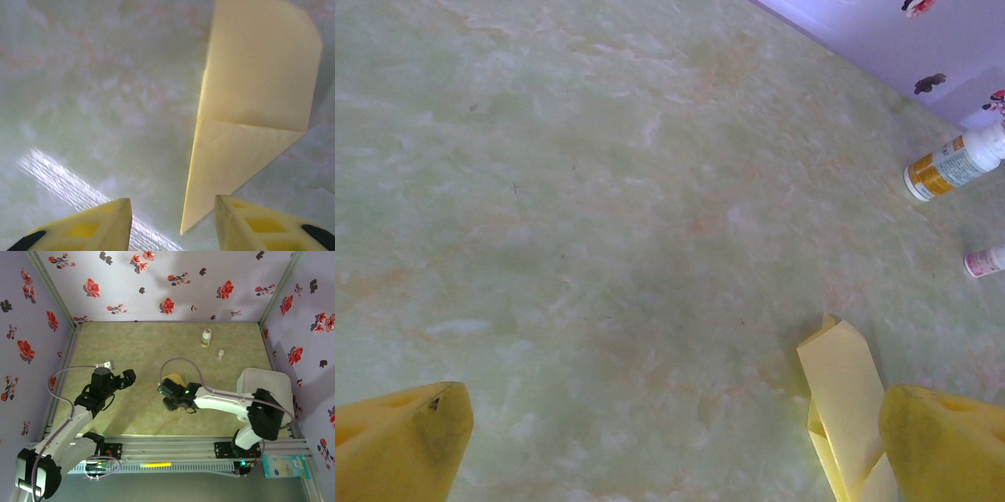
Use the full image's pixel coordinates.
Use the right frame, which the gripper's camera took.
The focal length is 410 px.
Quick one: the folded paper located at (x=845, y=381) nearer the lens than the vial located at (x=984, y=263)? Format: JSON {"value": true}
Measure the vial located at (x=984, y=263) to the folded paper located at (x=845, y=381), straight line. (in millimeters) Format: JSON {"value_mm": 297}
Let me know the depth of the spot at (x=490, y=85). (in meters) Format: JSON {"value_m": 0.277}
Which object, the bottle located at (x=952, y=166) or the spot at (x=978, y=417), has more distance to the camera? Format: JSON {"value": "bottle located at (x=952, y=166)"}
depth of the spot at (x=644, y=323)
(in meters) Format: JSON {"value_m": 0.265}
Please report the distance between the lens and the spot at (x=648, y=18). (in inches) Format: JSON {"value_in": 15.1}
